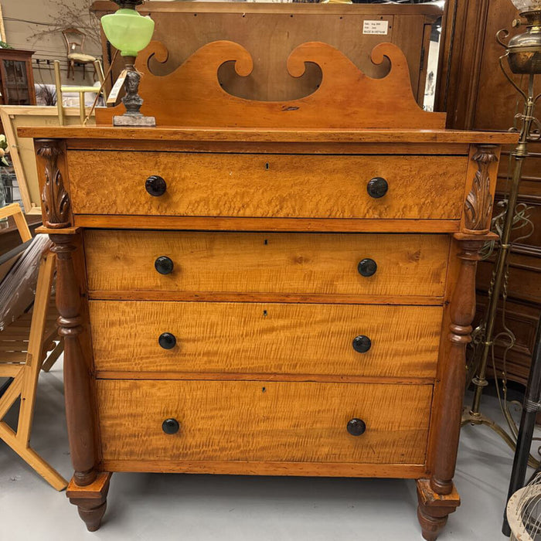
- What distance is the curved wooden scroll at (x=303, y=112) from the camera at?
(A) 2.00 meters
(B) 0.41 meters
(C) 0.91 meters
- (A) 2.00 meters
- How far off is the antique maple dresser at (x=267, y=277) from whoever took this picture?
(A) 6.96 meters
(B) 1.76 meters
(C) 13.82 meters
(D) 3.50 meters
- (B) 1.76 meters
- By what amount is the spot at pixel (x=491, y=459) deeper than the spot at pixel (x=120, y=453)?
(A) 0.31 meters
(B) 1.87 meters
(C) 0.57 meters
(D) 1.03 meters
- (A) 0.31 meters
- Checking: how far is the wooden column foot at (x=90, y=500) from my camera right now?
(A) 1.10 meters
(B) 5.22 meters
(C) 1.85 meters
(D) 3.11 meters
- (C) 1.85 meters
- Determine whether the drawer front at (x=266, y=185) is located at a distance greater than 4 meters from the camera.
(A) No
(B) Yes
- (A) No
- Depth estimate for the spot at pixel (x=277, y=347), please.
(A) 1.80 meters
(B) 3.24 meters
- (A) 1.80 meters
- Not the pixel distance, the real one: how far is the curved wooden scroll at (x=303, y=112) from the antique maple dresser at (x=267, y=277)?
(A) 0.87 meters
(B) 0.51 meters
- (B) 0.51 meters
